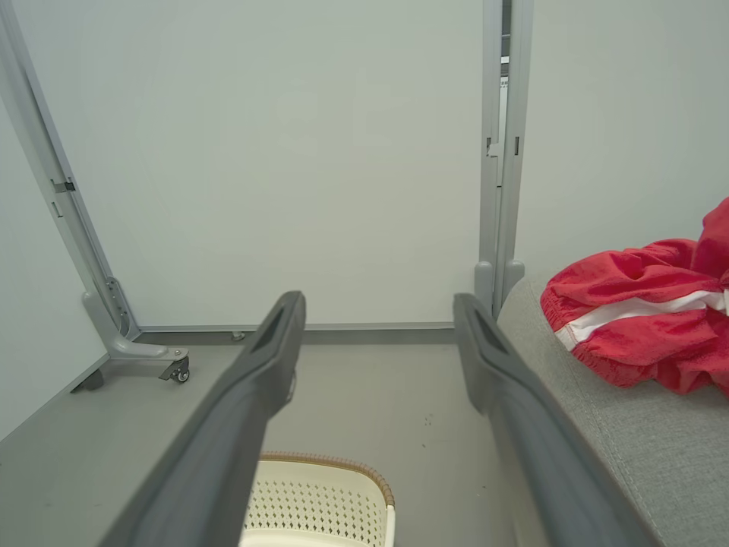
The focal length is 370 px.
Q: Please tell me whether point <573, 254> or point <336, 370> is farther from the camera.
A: point <336, 370>
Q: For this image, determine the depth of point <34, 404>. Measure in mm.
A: 792
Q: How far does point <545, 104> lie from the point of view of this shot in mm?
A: 750
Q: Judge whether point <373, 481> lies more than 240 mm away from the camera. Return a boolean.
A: True
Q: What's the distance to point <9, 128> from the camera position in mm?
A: 792
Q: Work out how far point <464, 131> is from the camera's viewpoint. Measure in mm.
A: 802
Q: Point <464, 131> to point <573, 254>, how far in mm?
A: 374
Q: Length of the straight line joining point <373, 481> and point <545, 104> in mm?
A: 759
